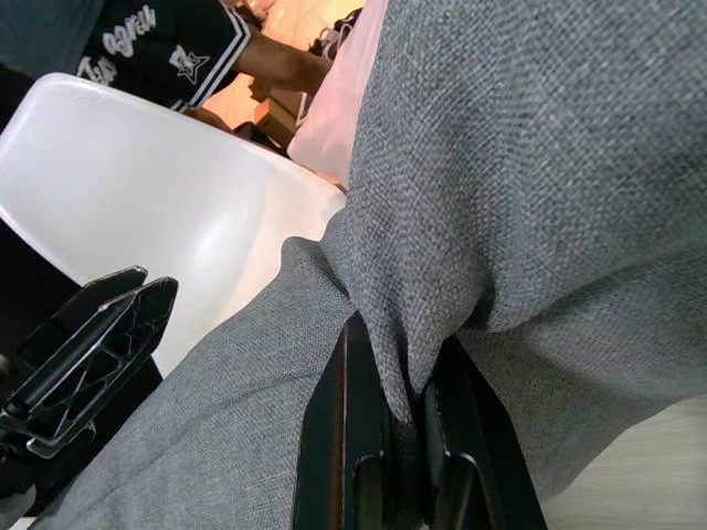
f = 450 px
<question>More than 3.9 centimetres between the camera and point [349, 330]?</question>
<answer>Yes</answer>
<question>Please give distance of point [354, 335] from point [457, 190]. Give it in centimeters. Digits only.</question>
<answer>3</answer>
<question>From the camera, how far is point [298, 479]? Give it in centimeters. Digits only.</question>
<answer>6</answer>
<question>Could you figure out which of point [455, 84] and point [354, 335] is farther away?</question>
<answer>point [354, 335]</answer>
